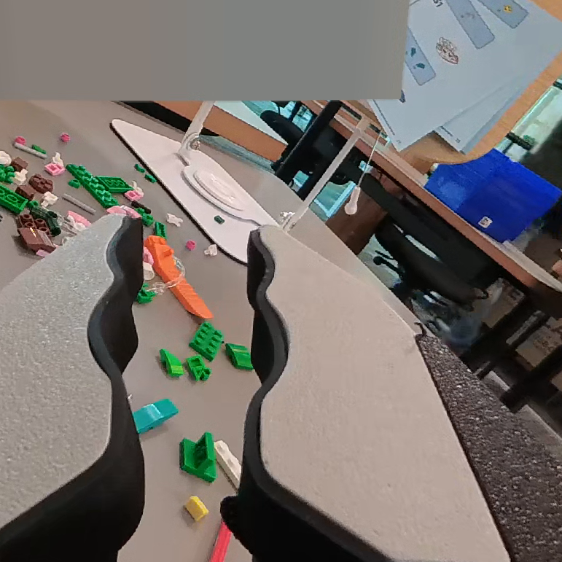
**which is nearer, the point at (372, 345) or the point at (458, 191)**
the point at (372, 345)

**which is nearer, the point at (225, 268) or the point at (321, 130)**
the point at (225, 268)

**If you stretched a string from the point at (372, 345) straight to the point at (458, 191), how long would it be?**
roughly 1.96 meters

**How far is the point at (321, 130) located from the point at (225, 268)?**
roughly 1.84 meters

